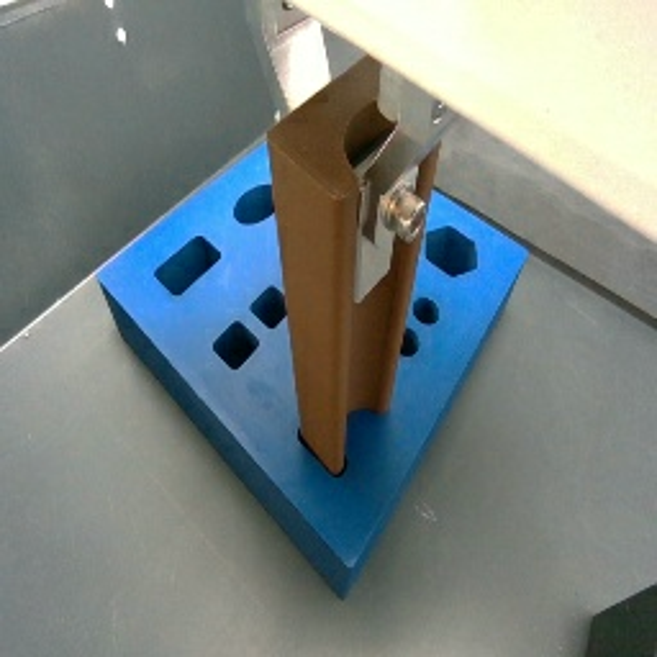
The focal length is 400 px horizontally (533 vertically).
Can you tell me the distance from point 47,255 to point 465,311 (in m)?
0.325

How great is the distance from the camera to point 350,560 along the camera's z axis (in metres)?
0.196

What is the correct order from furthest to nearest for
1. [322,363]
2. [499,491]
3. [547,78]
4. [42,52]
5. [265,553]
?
1. [42,52]
2. [499,491]
3. [265,553]
4. [322,363]
5. [547,78]

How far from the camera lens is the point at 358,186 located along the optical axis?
0.360 ft

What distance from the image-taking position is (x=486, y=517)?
0.849 ft

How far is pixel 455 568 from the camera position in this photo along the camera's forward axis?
24.3 centimetres

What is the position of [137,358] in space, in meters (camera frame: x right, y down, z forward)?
(-0.143, 0.017, 0.310)

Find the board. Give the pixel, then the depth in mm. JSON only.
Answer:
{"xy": [191, 347], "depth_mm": 255}

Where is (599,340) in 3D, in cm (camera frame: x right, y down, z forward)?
(23.4, 0.7, 33.3)

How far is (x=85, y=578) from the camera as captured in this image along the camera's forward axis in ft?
0.766

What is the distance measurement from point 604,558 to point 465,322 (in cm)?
13.9

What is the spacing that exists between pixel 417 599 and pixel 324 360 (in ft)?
0.472

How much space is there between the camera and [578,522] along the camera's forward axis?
0.259m

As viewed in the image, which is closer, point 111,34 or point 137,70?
point 111,34

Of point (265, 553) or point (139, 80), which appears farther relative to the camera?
point (139, 80)

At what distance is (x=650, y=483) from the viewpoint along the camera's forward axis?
27.4cm

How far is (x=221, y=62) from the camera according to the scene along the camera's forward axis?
0.400 m

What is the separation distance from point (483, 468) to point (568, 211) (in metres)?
0.209
